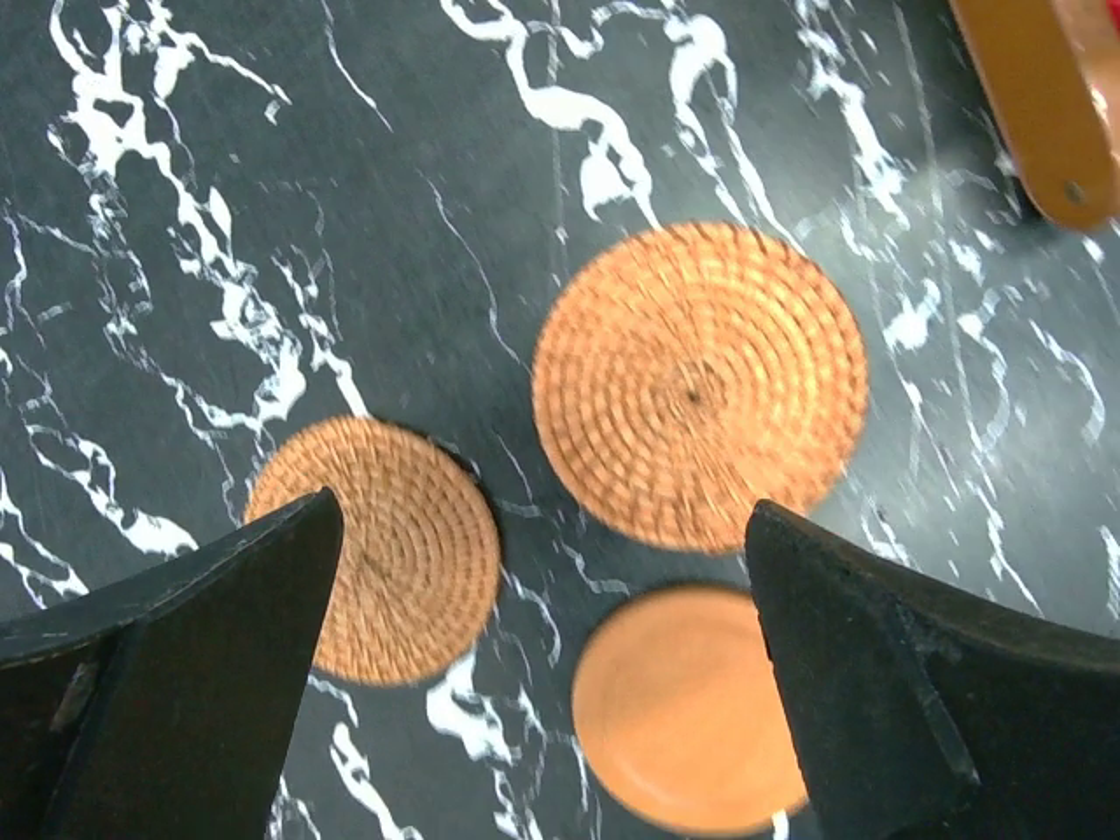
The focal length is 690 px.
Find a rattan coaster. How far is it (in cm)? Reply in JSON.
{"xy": [413, 594], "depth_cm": 24.7}
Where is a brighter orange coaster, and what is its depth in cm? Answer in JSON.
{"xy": [683, 730], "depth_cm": 23.9}
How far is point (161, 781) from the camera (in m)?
0.082
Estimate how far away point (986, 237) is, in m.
0.209
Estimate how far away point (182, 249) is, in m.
0.251
